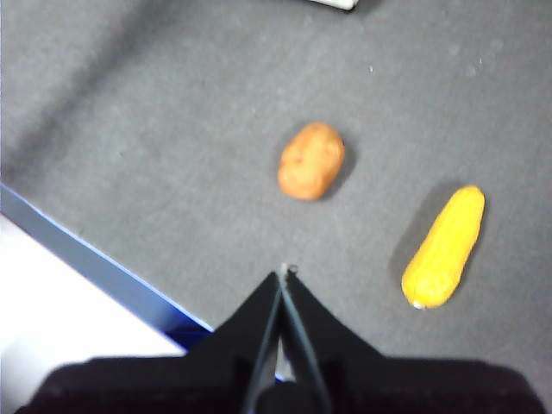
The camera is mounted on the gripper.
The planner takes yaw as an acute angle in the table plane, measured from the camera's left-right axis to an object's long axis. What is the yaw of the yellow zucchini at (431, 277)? 54°.
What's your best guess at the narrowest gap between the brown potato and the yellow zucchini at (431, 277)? 10.8 cm.
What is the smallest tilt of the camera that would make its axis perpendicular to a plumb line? 65°.
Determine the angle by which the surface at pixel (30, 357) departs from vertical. 87°.
